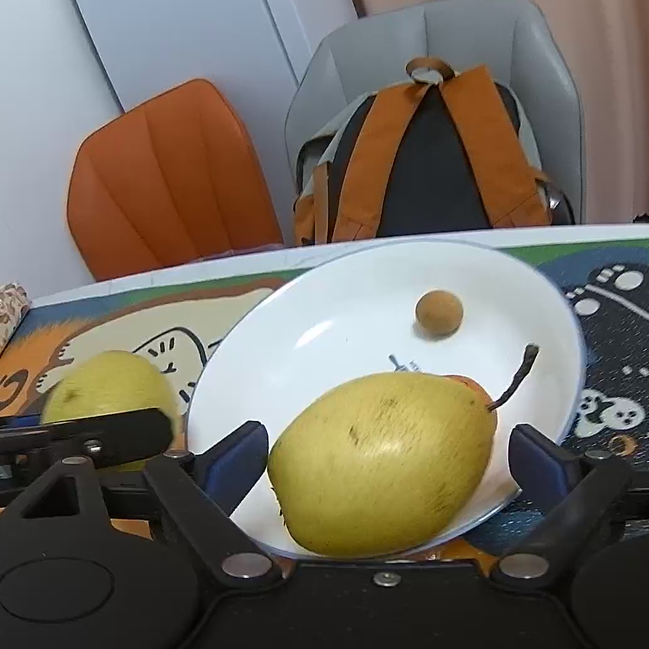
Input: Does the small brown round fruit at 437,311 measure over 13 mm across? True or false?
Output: True.
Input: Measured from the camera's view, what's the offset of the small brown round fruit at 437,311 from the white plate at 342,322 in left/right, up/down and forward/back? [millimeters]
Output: Right by 57 mm, up by 7 mm, back by 32 mm.
